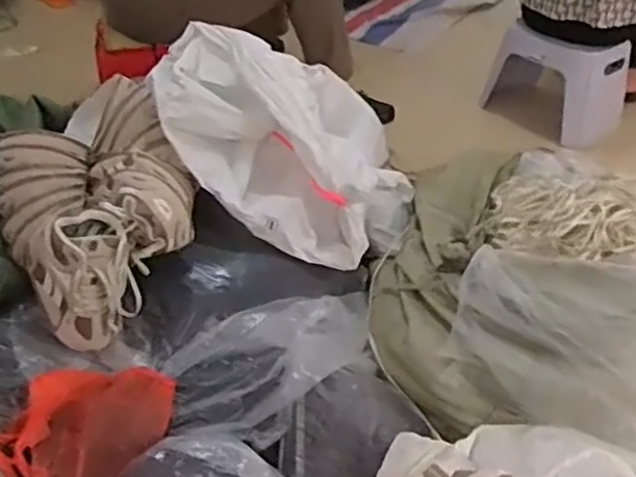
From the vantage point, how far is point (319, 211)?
1261mm

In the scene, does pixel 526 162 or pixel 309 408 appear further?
pixel 526 162

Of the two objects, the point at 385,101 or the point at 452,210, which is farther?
the point at 385,101

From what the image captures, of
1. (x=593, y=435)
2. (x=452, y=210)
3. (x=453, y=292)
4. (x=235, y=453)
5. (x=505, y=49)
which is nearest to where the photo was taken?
(x=235, y=453)

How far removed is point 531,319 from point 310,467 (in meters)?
0.397

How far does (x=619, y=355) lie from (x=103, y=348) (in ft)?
2.593

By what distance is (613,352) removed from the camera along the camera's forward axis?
40.18 inches

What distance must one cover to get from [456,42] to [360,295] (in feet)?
4.856

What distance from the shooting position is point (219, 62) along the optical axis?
124.6 cm

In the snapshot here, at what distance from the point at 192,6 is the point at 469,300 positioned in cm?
102.0

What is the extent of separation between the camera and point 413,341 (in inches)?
44.90

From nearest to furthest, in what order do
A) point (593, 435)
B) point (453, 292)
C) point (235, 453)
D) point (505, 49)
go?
point (235, 453) → point (593, 435) → point (453, 292) → point (505, 49)

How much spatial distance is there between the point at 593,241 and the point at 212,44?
0.763 meters

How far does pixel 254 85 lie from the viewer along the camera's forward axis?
121.5 cm

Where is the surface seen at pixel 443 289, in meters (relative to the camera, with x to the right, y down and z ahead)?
(0.215, 0.088, 1.177)

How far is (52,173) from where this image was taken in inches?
45.63

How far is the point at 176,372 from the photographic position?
1.080 m

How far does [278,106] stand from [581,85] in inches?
37.43

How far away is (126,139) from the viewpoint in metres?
1.232

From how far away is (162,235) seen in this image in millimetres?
1052

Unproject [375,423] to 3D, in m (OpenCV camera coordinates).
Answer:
(0.085, 0.278, 1.014)

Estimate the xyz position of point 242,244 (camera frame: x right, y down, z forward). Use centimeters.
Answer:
(-13.3, 1.1, 117.5)

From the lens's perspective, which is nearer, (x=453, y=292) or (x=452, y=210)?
(x=453, y=292)
